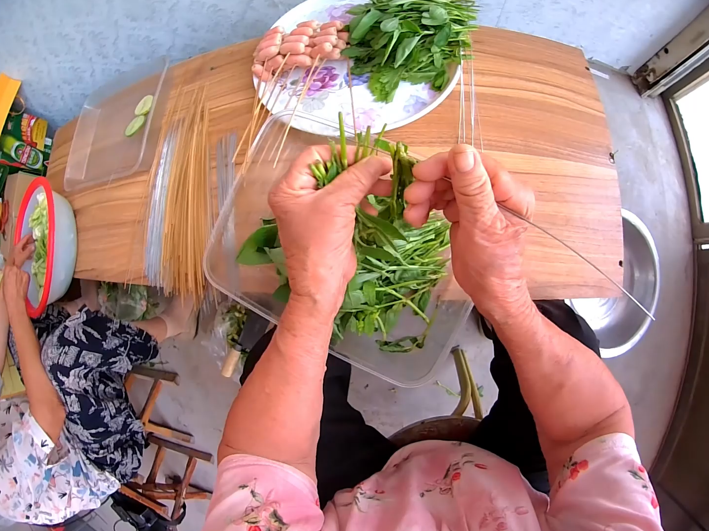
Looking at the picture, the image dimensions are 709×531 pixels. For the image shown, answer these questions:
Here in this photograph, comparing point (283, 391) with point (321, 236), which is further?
point (283, 391)

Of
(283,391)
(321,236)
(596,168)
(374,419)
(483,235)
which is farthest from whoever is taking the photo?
(374,419)

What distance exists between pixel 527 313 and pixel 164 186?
59.7 cm

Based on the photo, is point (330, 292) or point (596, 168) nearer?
point (330, 292)

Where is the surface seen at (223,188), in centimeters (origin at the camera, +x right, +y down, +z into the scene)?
(-21.9, -12.9, 46.0)

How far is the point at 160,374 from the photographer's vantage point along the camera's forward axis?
2.698 feet

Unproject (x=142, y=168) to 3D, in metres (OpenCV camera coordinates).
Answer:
(-0.451, -0.208, 0.503)

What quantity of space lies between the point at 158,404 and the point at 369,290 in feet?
3.246

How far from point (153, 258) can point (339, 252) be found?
46.7 cm

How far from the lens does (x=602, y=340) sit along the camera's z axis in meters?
0.634

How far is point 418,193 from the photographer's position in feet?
0.655

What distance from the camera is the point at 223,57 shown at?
476 millimetres

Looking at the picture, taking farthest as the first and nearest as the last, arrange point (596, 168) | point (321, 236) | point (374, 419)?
point (374, 419) → point (596, 168) → point (321, 236)

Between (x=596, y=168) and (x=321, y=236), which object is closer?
(x=321, y=236)

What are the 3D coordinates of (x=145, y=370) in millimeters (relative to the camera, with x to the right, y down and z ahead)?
(-741, 373, 837)

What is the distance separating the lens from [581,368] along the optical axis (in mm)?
189

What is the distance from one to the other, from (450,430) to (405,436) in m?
0.075

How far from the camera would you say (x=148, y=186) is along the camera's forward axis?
493mm

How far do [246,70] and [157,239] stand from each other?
37.1 centimetres

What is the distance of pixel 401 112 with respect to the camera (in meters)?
0.417

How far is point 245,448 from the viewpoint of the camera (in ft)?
0.744

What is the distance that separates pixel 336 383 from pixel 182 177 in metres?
0.440

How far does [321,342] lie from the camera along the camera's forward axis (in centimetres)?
23.4
